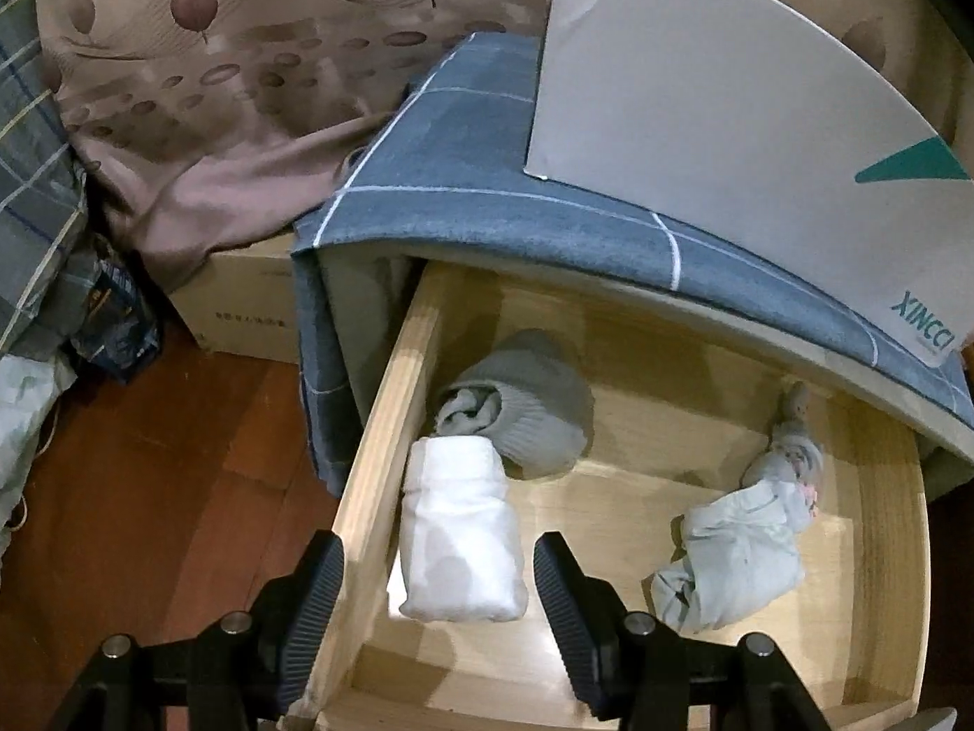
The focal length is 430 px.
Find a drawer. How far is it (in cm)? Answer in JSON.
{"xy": [473, 703], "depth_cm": 18.8}
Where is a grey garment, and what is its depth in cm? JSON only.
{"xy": [523, 396], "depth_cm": 20.7}
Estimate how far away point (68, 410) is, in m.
0.596
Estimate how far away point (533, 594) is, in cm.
21.5
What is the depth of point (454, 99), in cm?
19.2
